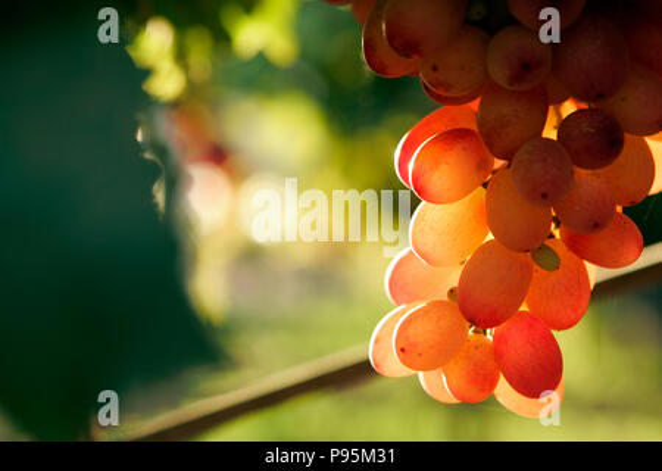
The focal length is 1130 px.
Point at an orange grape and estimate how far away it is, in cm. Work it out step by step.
Pixel: (559, 290)
Opposite edges: (553, 328), (565, 246)
Size in pixels = √((565 - 553)² + (328 - 246)²) = 83 px
Actual size ≈ 2.2 cm
Distance = focal length · actual size / size in pixels = 1130 · 2.2 / 83 = 30.0 cm
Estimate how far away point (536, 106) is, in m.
0.286
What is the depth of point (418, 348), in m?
0.301
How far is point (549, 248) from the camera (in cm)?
29.6
